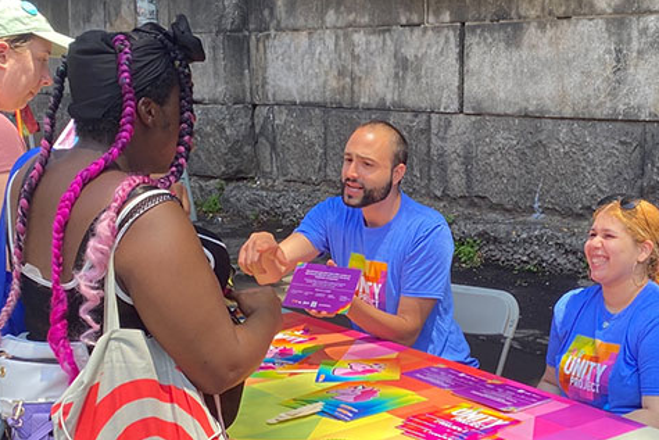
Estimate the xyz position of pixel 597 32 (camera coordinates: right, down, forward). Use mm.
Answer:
(1794, -1254, 6388)

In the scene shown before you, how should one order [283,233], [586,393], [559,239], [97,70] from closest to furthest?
[97,70] < [586,393] < [559,239] < [283,233]

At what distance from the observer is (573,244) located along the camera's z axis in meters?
6.54

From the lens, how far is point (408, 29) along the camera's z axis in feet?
25.3

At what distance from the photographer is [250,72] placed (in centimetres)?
937

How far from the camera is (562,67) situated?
6635 millimetres

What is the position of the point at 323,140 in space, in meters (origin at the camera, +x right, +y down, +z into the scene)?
(-0.05, -0.71, 8.63)

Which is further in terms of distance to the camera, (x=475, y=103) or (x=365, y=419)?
(x=475, y=103)

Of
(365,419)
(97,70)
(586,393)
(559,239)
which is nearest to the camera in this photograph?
(97,70)

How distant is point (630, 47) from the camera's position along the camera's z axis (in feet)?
20.3

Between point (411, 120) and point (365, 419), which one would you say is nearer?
point (365, 419)

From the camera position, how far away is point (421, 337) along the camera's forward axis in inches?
138

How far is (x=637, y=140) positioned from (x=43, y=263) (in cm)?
499

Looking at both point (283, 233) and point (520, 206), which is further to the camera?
point (283, 233)

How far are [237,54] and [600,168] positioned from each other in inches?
165

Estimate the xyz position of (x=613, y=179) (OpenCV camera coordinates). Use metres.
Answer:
(1.91, -0.27, 6.38)

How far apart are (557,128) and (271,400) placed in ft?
15.2

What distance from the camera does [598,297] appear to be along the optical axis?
3.02m

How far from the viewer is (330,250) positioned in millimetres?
3836

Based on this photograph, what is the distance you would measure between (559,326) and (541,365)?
211cm

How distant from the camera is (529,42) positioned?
6.82m

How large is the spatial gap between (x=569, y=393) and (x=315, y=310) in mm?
840

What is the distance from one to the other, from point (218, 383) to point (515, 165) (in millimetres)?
5403
